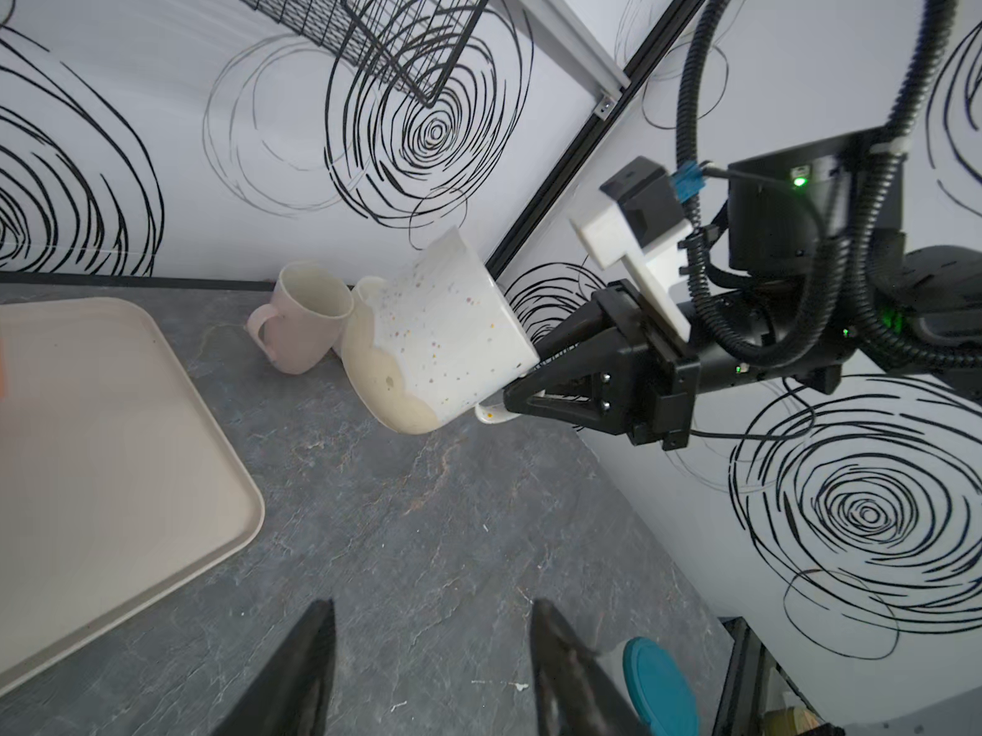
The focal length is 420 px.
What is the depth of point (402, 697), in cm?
34.0
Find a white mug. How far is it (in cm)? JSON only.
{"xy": [435, 340], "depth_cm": 21.3}
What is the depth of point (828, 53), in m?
0.543
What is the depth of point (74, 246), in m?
0.428
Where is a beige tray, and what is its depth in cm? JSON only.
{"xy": [29, 529], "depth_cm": 27.9}
